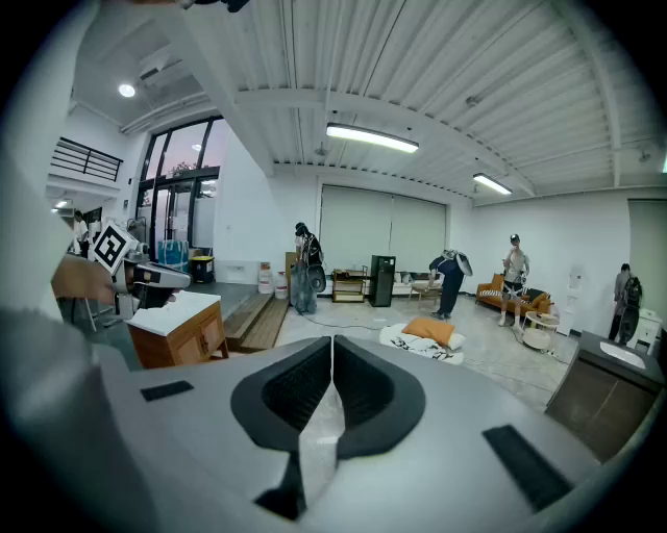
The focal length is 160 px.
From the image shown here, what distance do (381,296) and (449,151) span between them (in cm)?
294.8

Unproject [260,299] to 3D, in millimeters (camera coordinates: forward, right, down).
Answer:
(2607, -1328, 623)

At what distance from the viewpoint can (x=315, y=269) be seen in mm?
2505

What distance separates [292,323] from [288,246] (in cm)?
172.0

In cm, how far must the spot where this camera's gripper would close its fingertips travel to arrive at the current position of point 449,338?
194.6

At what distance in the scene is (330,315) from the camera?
2.663 metres

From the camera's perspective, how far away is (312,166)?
313.6 cm

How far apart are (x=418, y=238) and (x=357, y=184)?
2111mm

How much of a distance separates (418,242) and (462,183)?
6.121 feet

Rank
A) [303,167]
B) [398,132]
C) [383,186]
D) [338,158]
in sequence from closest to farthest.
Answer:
1. [398,132]
2. [338,158]
3. [303,167]
4. [383,186]

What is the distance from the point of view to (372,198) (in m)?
3.647

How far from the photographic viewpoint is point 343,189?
11.623 feet

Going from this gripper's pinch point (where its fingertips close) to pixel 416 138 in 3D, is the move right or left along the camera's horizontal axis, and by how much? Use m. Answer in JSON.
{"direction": "right", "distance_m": 1.238}

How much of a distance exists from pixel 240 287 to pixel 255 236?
1.152 meters

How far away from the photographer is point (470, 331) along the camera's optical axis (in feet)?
6.685

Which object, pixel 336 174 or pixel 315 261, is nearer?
pixel 315 261

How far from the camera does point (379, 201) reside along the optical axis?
367.8cm

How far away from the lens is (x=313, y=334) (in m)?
2.034

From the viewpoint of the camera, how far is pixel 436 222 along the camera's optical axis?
393.6 cm

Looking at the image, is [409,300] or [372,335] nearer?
[372,335]

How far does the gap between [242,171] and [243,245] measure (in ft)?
5.720

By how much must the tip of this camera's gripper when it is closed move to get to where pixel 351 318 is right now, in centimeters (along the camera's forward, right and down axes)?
(251.1, 29.1, 87.2)

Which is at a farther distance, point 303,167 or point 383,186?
point 383,186

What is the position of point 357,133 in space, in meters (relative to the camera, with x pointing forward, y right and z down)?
(1.529, 0.267, -1.526)

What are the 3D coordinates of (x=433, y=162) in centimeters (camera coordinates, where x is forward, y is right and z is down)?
(244.7, 188.0, -195.0)

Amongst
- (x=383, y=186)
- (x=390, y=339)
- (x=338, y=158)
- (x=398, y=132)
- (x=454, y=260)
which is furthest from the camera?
(x=383, y=186)

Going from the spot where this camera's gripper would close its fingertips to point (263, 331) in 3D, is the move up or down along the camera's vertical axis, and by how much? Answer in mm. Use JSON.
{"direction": "down", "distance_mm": 808}
